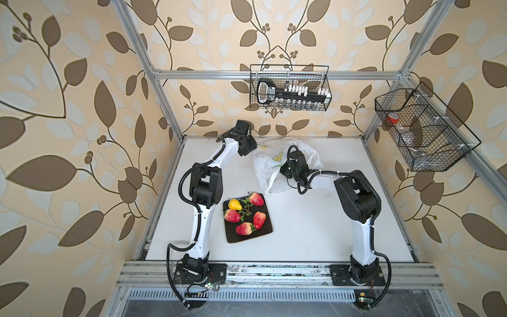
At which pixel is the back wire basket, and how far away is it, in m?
(274, 91), 0.853 m
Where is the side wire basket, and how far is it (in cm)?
(430, 138), 74.3 cm
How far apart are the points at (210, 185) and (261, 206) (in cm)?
38.6
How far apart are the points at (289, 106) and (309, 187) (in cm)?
38.6
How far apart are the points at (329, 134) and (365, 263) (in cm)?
80.0
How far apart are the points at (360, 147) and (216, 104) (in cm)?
89.3
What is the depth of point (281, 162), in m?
0.883
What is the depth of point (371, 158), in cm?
118.2
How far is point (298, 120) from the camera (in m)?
1.169
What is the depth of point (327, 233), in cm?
87.3
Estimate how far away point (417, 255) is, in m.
0.842
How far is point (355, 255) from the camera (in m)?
0.661
